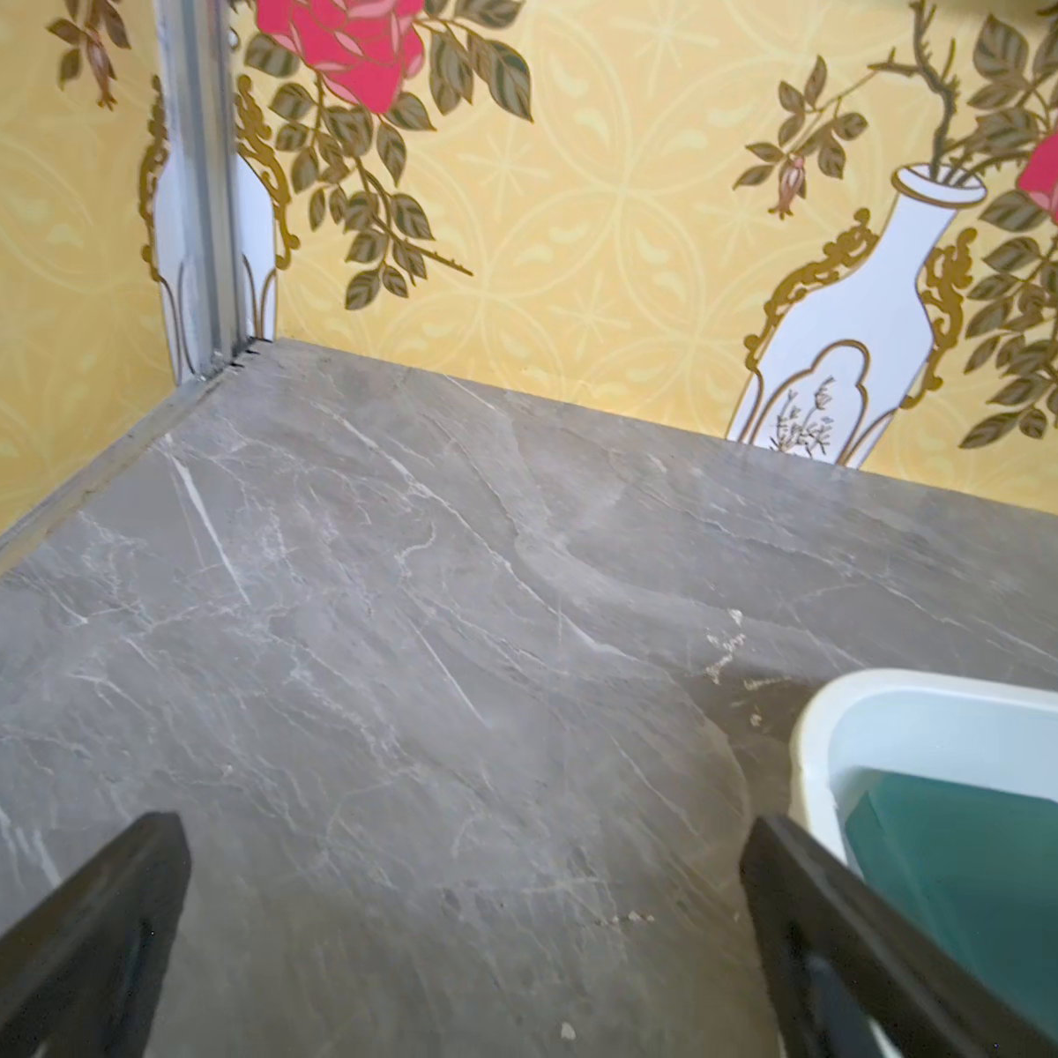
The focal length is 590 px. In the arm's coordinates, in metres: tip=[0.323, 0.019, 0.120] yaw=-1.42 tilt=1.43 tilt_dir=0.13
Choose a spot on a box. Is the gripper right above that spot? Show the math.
Box: at (977, 706)
Where the gripper would land: below the image
Error right in the image: about 0.182 m
Error up in the image: about 0.077 m
Image right, in the arm's axes = (cos(yaw), sin(yaw)) = (cos(-1.42), sin(-1.42)) = (0.150, -0.989)
Image up, in the arm's axes = (-sin(yaw), cos(yaw)) = (0.989, 0.150)
Move = error right * image right + error up * image up = 0.182 * (0.150, -0.989) + 0.077 * (0.989, 0.150) = (0.103, -0.168) m
Target = tip + move = (0.323, 0.019) + (0.103, -0.168) = (0.426, -0.149) m
Distance to move = sqrt(0.103^2 + (-0.168)^2) = 0.197 m
Lined up (within 0.02 m)? 0.197 >= 0.02, so no
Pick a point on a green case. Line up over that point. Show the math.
Green case: at (1032, 898)
Where the gripper would land: below the image
Error right in the image: about 0.182 m
Error up in the image: about 0.032 m
Image right, in the arm's axes = (cos(yaw), sin(yaw)) = (cos(-1.42), sin(-1.42)) = (0.150, -0.989)
Image up, in the arm's axes = (-sin(yaw), cos(yaw)) = (0.989, 0.150)
Move = error right * image right + error up * image up = 0.182 * (0.150, -0.989) + 0.032 * (0.989, 0.150) = (0.059, -0.175) m
Target = tip + move = (0.323, 0.019) + (0.059, -0.175) = (0.382, -0.156) m
Distance to move = sqrt(0.059^2 + (-0.175)^2) = 0.185 m
Already lined up (within 0.02 m)? 0.185 >= 0.02, so no
